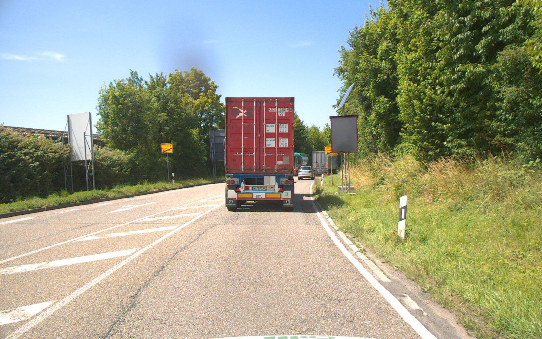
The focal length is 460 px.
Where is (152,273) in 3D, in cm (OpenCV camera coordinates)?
(-175, 145, 651)

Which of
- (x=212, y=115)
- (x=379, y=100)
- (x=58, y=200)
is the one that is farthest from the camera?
(x=212, y=115)

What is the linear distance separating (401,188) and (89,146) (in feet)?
52.0

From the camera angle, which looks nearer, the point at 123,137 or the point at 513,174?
the point at 513,174

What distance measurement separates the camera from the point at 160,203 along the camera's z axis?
1947 cm

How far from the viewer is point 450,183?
12.4m

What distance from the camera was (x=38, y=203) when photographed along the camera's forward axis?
16.3 m

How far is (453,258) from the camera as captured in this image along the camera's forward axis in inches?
272

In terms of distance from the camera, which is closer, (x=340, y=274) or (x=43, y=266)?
(x=340, y=274)

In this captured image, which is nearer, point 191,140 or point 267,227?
point 267,227

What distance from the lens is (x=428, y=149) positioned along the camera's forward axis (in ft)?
51.5

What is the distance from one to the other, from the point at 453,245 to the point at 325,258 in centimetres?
246

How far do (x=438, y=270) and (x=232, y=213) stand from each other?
954 centimetres

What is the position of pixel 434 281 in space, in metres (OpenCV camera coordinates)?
(2.13, 1.47, 6.12)

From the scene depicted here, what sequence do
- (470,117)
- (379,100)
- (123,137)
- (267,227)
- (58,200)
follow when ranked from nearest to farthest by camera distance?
1. (267,227)
2. (470,117)
3. (58,200)
4. (379,100)
5. (123,137)

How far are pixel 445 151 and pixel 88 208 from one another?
42.4 ft

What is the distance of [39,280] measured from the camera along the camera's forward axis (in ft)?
20.0

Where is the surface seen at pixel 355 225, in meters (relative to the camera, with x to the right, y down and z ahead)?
(1.91, 1.34, 10.91)

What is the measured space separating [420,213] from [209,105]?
46.2m

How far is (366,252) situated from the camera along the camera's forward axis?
8.36 meters

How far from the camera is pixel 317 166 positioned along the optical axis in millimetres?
72386

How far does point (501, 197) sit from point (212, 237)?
6294mm

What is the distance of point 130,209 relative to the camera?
653 inches
